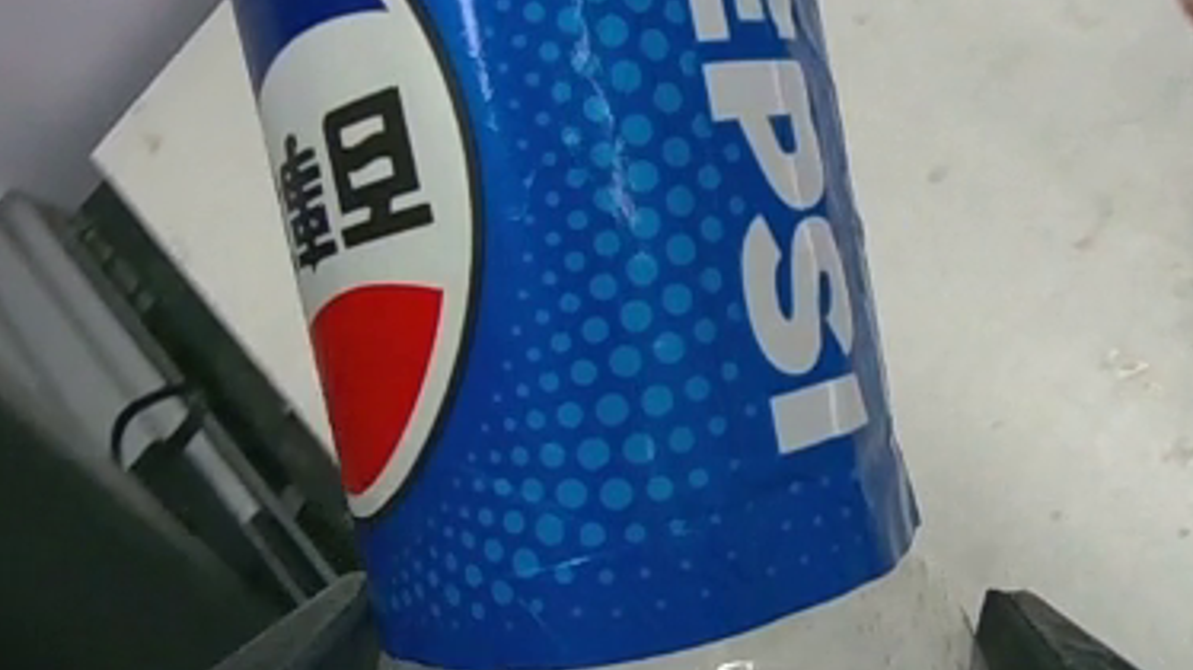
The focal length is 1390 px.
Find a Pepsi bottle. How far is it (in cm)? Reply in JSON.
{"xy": [582, 244], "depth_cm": 10.2}
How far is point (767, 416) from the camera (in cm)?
10.6
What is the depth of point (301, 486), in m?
0.57
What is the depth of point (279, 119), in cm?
11.0
